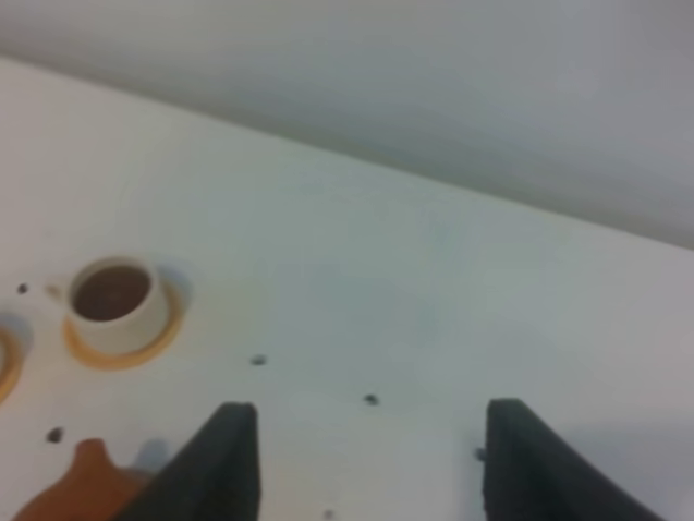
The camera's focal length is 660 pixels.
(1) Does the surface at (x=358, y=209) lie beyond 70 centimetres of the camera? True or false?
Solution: false
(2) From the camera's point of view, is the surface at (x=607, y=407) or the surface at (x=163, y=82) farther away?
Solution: the surface at (x=163, y=82)
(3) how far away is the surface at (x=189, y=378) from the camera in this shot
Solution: 40.6 centimetres
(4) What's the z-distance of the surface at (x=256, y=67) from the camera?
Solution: 56.0 centimetres
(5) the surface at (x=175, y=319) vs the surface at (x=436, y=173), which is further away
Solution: the surface at (x=436, y=173)
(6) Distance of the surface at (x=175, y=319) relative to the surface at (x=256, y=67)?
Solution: 24.1 centimetres
